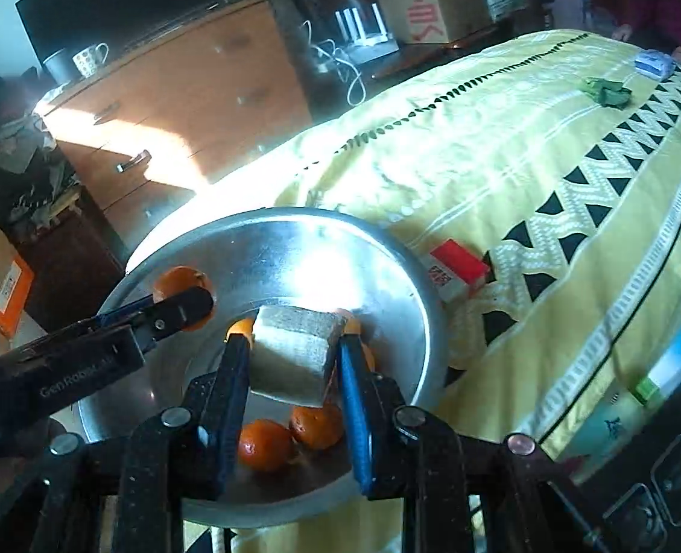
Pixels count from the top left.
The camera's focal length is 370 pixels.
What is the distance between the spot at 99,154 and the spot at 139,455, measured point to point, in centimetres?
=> 113.6
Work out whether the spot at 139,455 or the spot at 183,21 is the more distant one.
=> spot at 183,21
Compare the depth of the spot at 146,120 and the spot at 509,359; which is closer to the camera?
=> spot at 509,359
